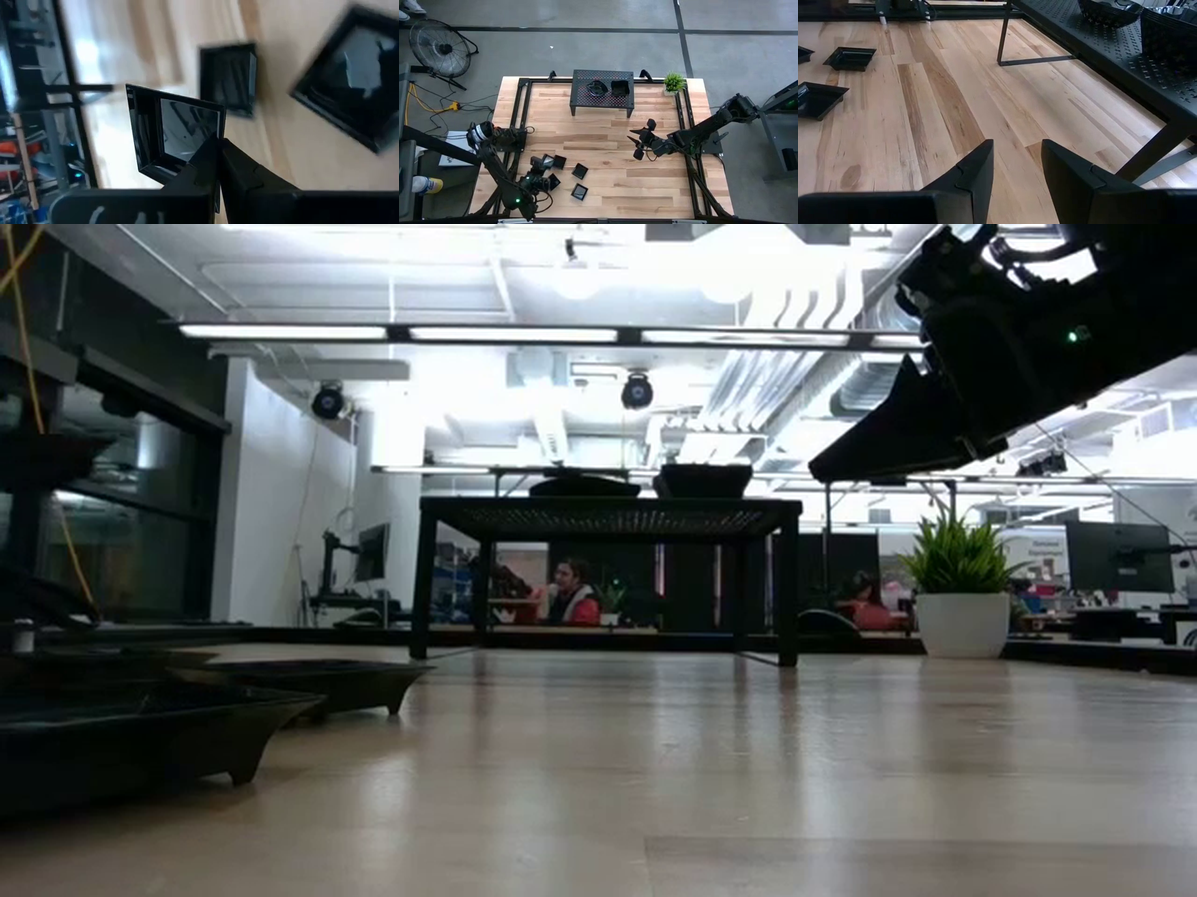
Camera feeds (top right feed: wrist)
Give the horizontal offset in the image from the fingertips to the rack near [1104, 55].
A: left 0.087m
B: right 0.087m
B
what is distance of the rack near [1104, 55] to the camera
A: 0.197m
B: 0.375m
A
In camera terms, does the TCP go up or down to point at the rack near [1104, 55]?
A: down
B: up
B
